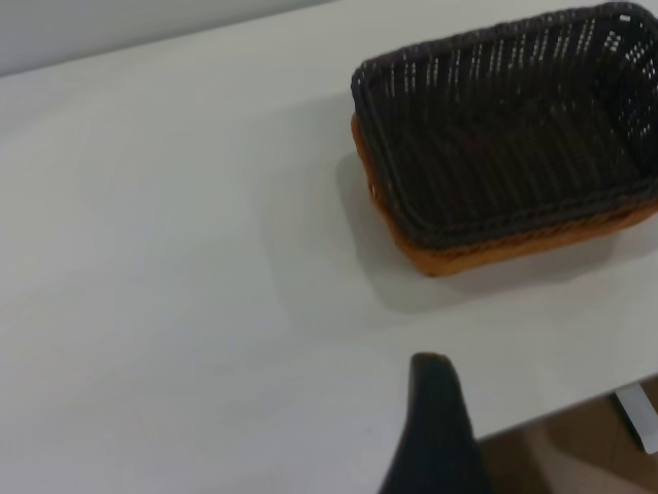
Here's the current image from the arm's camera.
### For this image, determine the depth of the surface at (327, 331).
About 58.8 cm.

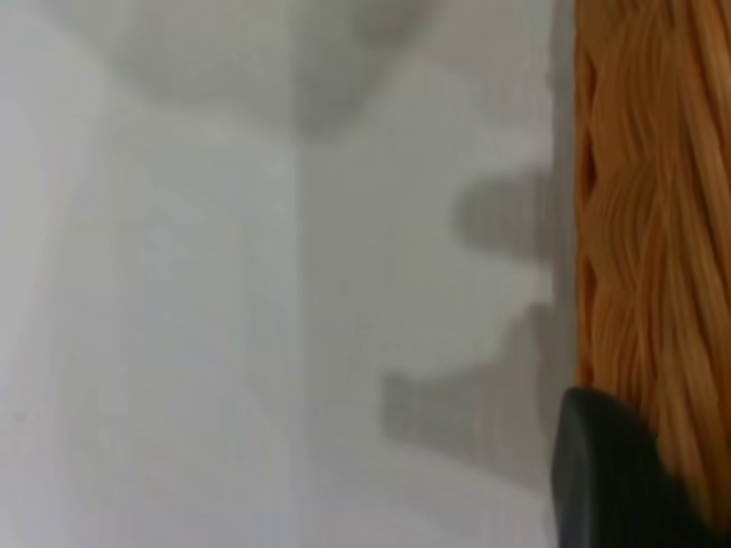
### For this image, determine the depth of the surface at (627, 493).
About 9.2 cm.

